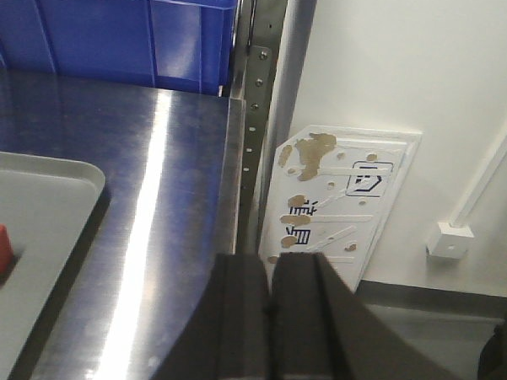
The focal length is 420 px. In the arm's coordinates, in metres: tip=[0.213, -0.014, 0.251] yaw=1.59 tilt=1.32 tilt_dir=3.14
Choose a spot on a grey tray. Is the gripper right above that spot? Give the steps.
Grey tray: at (49, 195)
Where the gripper would land: (270, 273)
Gap right in the image: about -0.180 m
Gap up in the image: about 0.216 m
Image right, in the arm's axes = (cos(yaw), sin(yaw)) = (cos(1.59), sin(1.59)) = (-0.019, 1.000)
Image up, in the arm's axes = (-sin(yaw), cos(yaw)) = (-1.000, -0.019)
Move = gap right * image right + gap up * image up = -0.180 * (-0.019, 1.000) + 0.216 * (-1.000, -0.019) = (-0.213, -0.184) m
Goal = tip + move = (0.213, -0.014) + (-0.213, -0.184) = (0.000, -0.198) m
Length of the move = sqrt((-0.213)^2 + (-0.184)^2) = 0.281 m
Lined up (within 0.02 m)? 0.281 >= 0.02, so no
